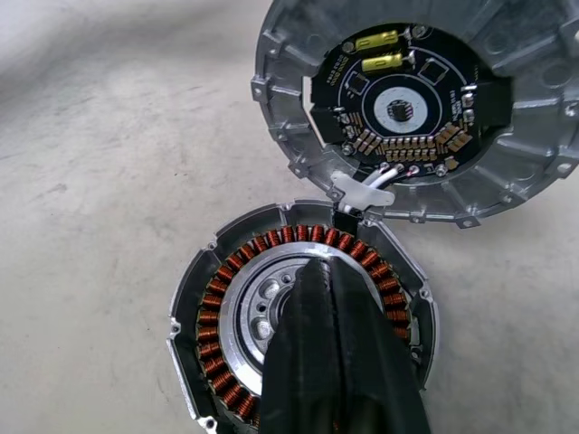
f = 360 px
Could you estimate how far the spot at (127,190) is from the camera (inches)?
Approximately 7.8 inches
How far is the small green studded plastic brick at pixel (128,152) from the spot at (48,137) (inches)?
Can't see any small green studded plastic brick
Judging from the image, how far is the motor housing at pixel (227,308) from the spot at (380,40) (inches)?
Approximately 3.9 inches
